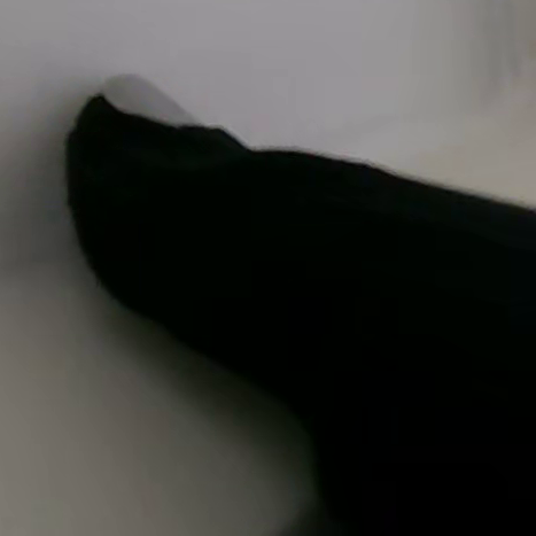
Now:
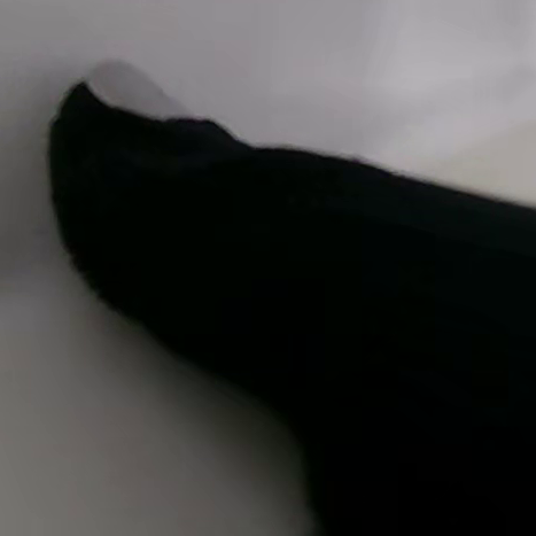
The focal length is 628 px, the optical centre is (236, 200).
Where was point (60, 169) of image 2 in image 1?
moved
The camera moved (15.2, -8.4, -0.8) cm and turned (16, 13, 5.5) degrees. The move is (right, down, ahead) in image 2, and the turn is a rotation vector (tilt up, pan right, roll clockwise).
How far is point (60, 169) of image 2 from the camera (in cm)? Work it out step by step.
Match in image 1: it moved, so can't triangulate
Depth by eye ~ 12.4 cm
